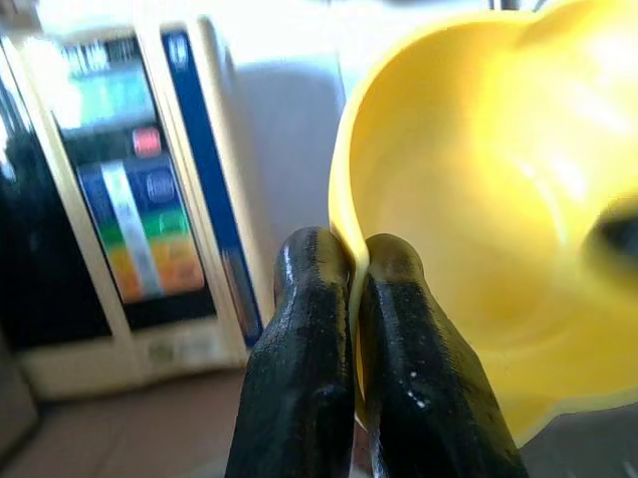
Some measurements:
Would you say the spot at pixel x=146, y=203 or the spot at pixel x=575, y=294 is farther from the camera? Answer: Of the spot at pixel x=146, y=203 and the spot at pixel x=575, y=294, the more remote from the camera is the spot at pixel x=146, y=203.
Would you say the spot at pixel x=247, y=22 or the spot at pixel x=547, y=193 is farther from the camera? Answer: Of the spot at pixel x=247, y=22 and the spot at pixel x=547, y=193, the more remote from the camera is the spot at pixel x=247, y=22.
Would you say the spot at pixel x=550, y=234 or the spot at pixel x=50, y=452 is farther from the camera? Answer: Of the spot at pixel x=550, y=234 and the spot at pixel x=50, y=452, the more remote from the camera is the spot at pixel x=50, y=452.
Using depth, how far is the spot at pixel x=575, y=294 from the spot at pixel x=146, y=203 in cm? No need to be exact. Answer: Taking depth into account, the spot at pixel x=575, y=294 and the spot at pixel x=146, y=203 are 28 cm apart.
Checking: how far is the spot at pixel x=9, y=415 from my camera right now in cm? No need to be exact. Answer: The spot at pixel x=9, y=415 has a depth from the camera of 31 cm.
